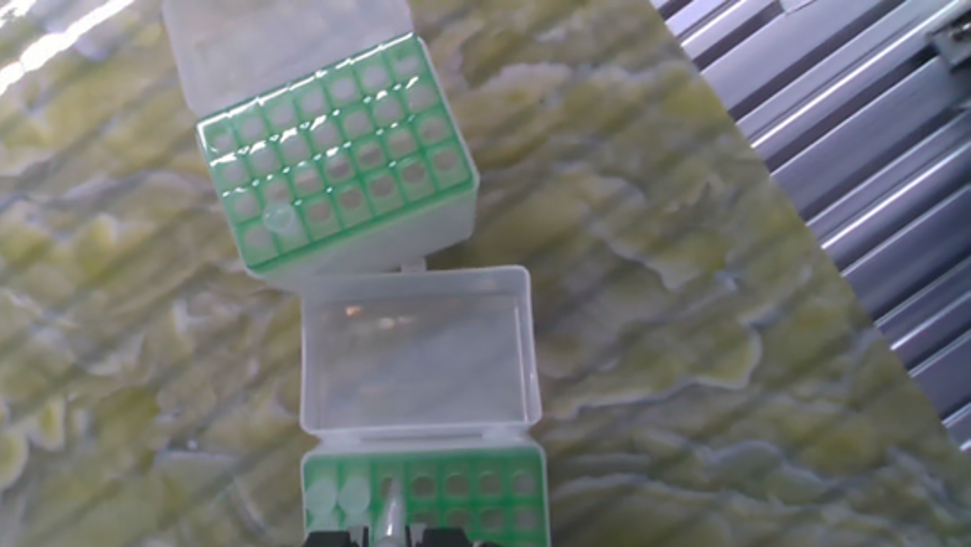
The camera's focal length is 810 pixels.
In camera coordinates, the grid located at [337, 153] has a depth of 40.5 centimeters.
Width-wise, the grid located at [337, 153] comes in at 8.4 centimeters.
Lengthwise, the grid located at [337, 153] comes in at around 12.1 centimeters.
